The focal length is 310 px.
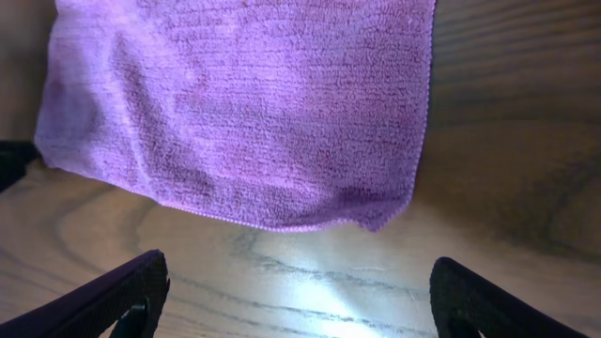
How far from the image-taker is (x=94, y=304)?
0.206 feet

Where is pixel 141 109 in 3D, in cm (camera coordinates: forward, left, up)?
(20.4, 10.5, 3.9)

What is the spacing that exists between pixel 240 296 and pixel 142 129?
0.125 metres

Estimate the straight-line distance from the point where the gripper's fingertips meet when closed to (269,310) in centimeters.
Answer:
8.9

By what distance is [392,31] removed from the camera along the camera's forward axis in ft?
0.468

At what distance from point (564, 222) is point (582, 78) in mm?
57

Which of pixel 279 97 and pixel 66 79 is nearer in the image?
pixel 279 97

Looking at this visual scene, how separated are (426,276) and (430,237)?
0.060ft

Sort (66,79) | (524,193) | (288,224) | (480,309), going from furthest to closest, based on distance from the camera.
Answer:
(66,79) → (288,224) → (524,193) → (480,309)

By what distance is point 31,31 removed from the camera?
268 millimetres

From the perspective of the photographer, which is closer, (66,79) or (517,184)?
(517,184)

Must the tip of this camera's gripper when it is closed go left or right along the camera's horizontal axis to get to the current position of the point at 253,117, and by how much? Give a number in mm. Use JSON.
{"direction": "left", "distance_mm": 25}

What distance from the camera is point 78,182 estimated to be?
240 mm

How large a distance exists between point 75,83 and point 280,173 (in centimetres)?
19.4

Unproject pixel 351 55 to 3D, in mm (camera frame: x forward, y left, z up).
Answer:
(150, -27, 55)

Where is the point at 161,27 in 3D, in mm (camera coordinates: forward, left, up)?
(198, 89, 92)

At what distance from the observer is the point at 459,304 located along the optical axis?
8.0 centimetres

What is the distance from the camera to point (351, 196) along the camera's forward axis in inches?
5.91

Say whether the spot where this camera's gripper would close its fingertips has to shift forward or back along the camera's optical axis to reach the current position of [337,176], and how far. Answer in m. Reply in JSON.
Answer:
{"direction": "forward", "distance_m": 0.057}

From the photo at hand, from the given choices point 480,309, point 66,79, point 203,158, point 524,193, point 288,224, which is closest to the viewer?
point 480,309

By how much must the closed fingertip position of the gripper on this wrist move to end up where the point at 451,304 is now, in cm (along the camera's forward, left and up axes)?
(-1.1, -4.3, -0.3)

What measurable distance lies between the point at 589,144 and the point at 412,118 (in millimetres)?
65

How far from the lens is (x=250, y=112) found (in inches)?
6.86

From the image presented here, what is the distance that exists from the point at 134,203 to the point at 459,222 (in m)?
0.203

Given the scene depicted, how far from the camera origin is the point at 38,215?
259 millimetres

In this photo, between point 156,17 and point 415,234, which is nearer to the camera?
point 415,234

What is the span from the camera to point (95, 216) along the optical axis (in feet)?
0.756
